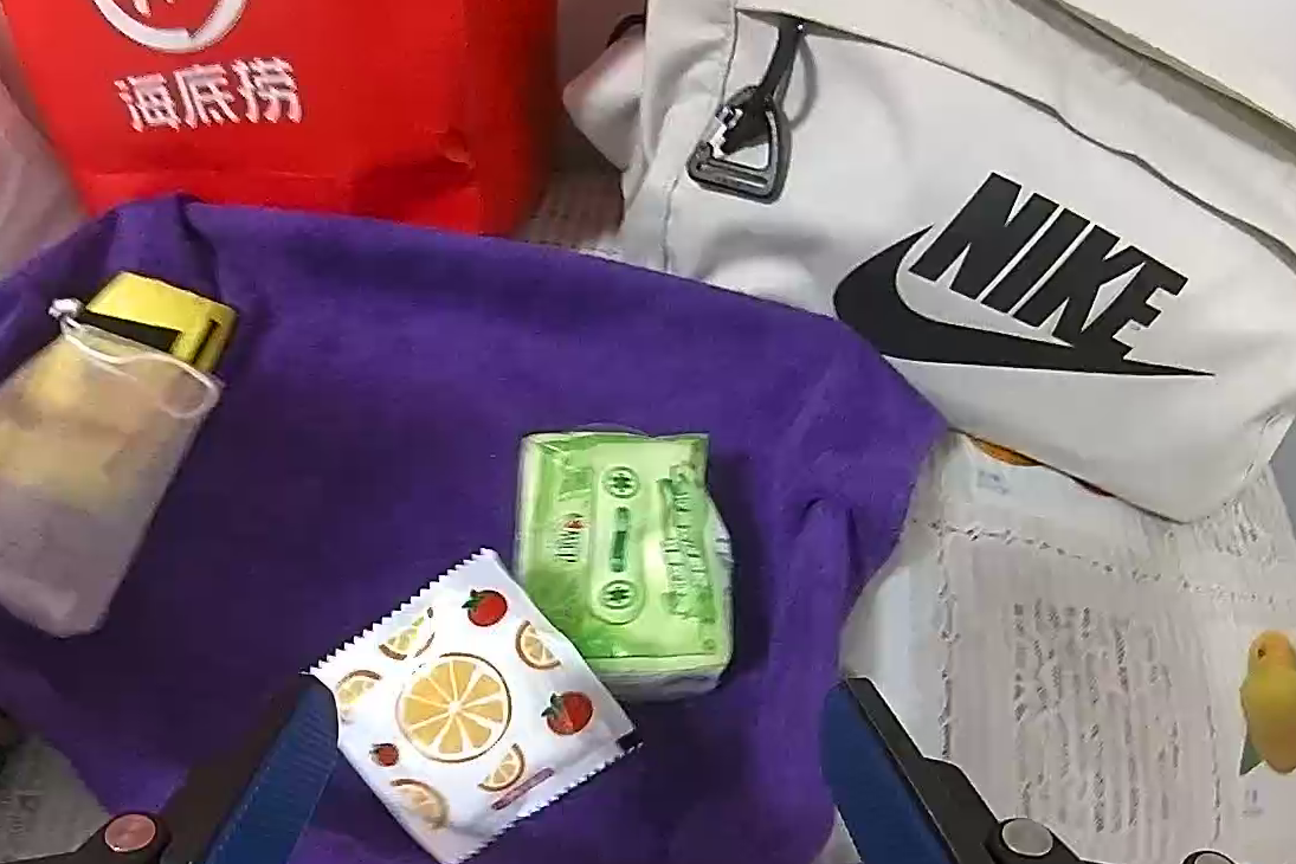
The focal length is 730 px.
After rotating the image 180 degrees, would the fruit-print sachet @ (x=469, y=707) be shown higher than the green tissue pack?
Yes.
Does dragging the Nike bag @ (x=1001, y=210) rightward take it away from the middle of the image?
Yes.
After turning the picture upside down, would the fruit-print sachet @ (x=469, y=707) end up nearer the bottom edge than the green tissue pack?
No.
If the robot grabbed at the view's centre and missed the Nike bag @ (x=1001, y=210), on which side of the Nike bag @ (x=1001, y=210) did that attempt land, left or right?
Left.
